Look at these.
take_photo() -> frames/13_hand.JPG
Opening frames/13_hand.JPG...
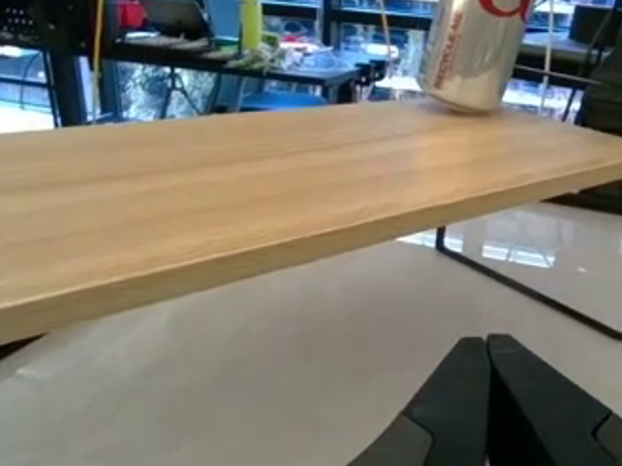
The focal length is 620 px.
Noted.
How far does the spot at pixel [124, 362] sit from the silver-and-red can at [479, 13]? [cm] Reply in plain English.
It comes to 32.7 cm.
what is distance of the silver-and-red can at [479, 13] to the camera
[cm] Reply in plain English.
Somewhere near 40.4 cm.
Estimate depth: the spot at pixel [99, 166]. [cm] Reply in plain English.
Maybe 30.3 cm.
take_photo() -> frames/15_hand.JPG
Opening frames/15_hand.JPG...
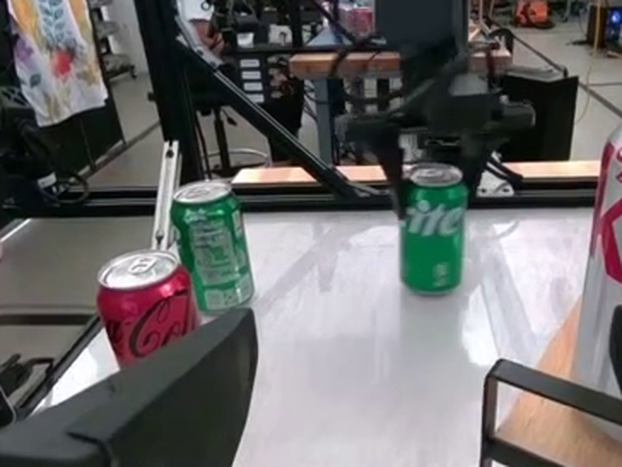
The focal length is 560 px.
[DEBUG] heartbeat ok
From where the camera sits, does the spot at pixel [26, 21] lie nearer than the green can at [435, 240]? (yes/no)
no
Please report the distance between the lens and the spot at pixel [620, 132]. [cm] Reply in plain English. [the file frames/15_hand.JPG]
The camera is 16.4 cm from the spot at pixel [620, 132].
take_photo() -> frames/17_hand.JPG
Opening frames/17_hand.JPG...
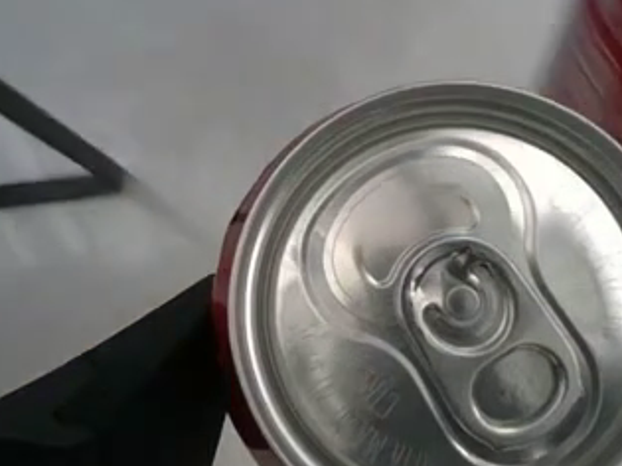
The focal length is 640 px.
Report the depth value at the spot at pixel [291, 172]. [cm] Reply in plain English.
8.1 cm from the camera.
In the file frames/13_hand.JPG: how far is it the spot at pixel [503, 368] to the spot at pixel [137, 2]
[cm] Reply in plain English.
I get 290.6 cm.
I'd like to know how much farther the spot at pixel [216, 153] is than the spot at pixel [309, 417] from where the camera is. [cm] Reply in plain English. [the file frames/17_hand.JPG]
Roughly 19.8 cm farther from the camera.
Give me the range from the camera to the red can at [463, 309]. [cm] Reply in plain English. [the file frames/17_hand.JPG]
7.7 cm.
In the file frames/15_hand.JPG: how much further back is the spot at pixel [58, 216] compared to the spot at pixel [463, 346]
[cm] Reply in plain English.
By about 41.1 cm.
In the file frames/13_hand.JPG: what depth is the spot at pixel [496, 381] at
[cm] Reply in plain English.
Maybe 8.3 cm.
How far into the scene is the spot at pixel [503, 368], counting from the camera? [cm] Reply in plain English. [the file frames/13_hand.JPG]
Maybe 8.6 cm.
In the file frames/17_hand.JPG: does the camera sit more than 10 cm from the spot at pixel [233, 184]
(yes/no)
yes
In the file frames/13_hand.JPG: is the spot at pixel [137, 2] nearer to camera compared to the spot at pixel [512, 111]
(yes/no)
no
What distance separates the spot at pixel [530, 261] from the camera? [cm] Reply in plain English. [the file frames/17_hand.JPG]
7.8 cm.
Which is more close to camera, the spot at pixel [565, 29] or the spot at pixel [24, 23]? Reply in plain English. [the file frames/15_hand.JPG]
the spot at pixel [24, 23]
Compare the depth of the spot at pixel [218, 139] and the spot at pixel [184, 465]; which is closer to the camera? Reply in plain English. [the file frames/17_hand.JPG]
The spot at pixel [184, 465] is closer to the camera.
